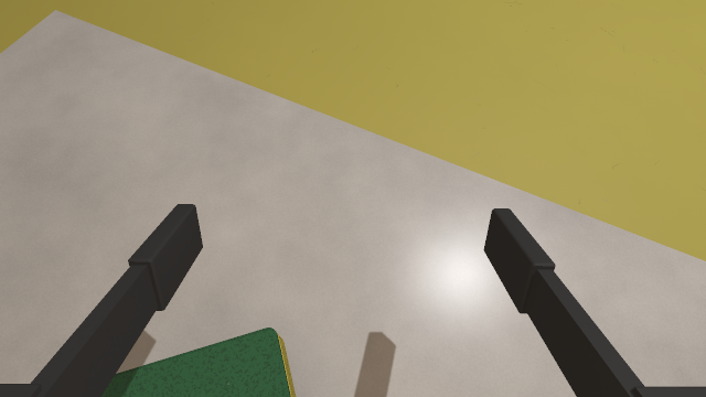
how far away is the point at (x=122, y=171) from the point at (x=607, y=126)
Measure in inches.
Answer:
10.7in
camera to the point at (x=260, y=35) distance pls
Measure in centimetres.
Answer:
24.7cm
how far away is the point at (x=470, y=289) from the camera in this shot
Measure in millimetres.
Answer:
177mm
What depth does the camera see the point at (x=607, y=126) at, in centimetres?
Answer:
22.7cm
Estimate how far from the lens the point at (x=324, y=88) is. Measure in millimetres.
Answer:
229mm
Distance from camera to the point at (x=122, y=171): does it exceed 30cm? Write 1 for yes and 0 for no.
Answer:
0
